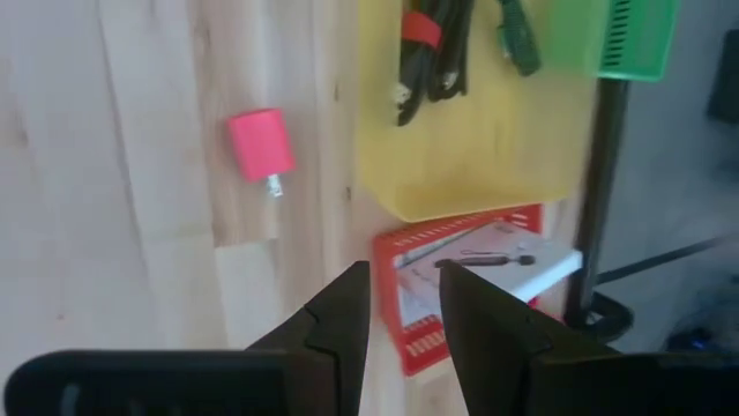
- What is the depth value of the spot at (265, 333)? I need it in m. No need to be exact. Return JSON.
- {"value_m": 0.30}
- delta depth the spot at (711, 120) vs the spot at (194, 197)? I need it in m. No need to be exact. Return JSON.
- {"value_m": 1.91}
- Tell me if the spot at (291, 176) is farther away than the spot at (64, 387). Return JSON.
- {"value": true}
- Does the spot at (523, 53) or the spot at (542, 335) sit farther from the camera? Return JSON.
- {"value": "spot at (523, 53)"}
